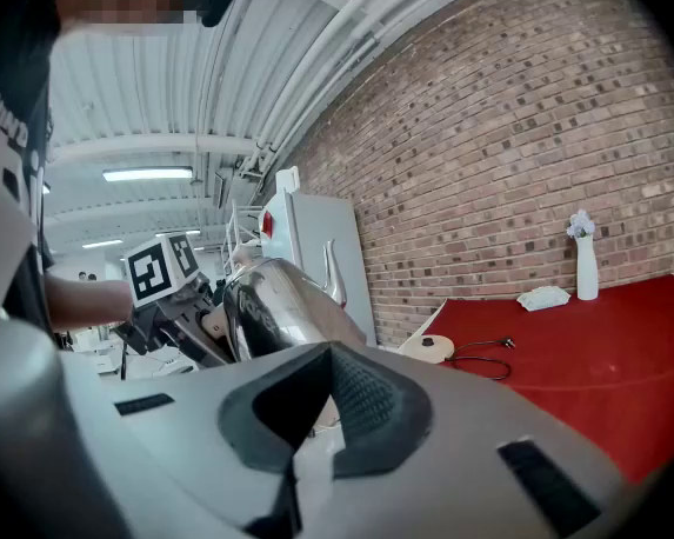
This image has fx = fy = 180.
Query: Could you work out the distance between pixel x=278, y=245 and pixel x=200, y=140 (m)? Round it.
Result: 1.91
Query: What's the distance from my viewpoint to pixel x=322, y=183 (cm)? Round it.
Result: 154
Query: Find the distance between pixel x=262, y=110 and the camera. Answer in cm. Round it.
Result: 147
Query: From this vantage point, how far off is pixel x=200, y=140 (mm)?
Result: 1448
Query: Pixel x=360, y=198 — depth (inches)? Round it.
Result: 49
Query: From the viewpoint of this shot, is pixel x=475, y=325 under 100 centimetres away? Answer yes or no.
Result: yes
